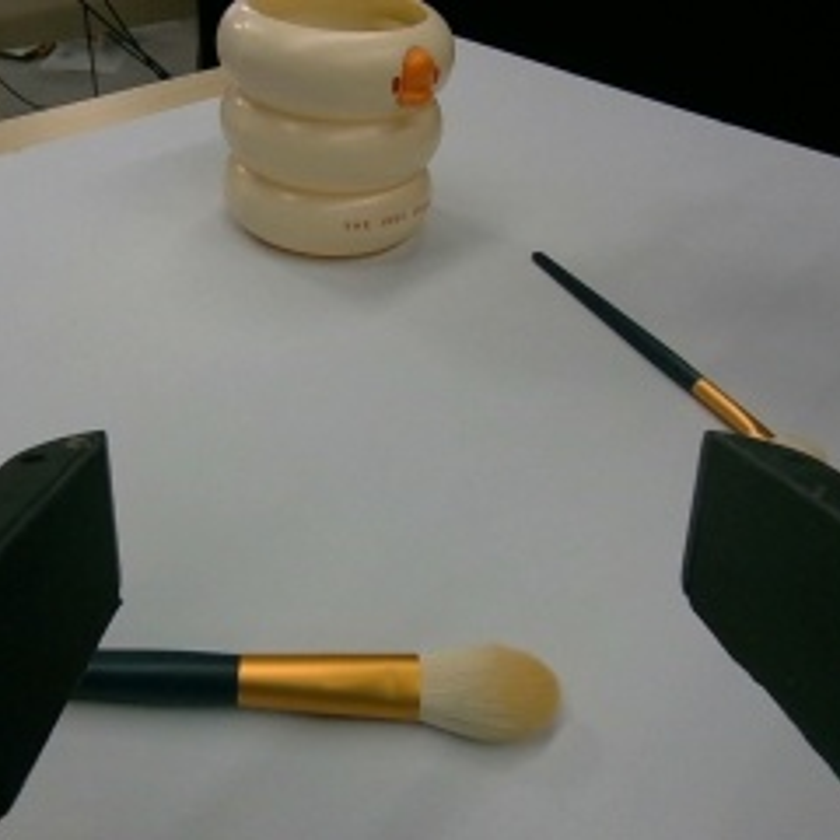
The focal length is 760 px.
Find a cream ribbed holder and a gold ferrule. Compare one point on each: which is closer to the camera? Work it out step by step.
Cream ribbed holder: at (334, 64), depth ~ 29.6 cm
Gold ferrule: at (334, 684), depth ~ 19.2 cm
Compare the depths: 19.2 < 29.6
Closer to the camera: gold ferrule
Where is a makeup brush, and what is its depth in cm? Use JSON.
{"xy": [481, 691], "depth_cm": 19.1}
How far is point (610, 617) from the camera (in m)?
0.223
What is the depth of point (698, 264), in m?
0.382
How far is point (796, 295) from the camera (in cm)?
36.5
